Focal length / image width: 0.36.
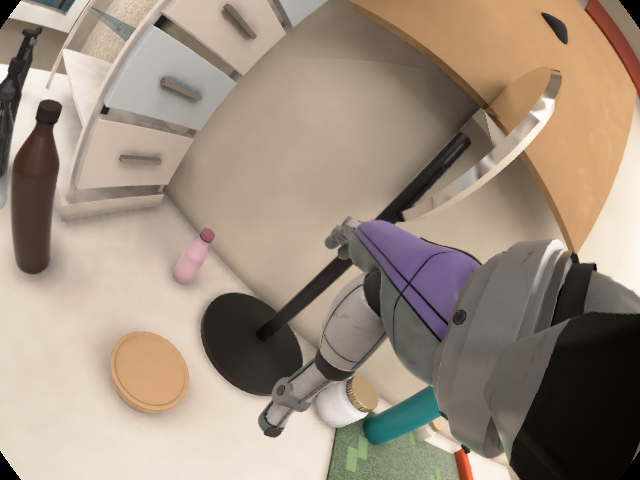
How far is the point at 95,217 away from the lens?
30.5 cm

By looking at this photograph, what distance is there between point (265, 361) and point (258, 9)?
0.63 m

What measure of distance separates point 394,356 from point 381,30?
2.667ft

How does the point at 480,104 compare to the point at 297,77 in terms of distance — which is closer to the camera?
the point at 480,104

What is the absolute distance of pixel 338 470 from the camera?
0.28m

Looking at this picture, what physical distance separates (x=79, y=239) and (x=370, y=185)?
1.903 feet

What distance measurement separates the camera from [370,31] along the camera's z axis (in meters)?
0.38

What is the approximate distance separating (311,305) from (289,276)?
8.8 centimetres

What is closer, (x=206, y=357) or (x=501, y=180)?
(x=206, y=357)

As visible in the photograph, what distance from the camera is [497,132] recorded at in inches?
6.67

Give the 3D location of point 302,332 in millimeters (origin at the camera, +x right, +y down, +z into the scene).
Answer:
(-45, 236, 556)

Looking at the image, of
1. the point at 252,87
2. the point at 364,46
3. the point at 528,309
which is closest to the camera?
the point at 528,309

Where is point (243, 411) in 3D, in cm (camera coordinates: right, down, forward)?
(-12.5, 27.9, 28.9)

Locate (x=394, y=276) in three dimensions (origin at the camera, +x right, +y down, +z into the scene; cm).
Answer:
(2.6, 1.3, 7.6)

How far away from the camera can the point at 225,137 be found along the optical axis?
0.49m

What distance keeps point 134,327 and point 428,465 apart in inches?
32.13

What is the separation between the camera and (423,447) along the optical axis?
0.46 meters

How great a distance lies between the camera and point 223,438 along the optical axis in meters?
0.23

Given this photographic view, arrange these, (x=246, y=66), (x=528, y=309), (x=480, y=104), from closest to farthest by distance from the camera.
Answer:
(x=528, y=309) → (x=480, y=104) → (x=246, y=66)

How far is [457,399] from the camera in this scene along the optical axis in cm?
3.6

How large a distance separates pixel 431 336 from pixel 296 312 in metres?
0.35

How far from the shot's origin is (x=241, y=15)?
0.761 ft
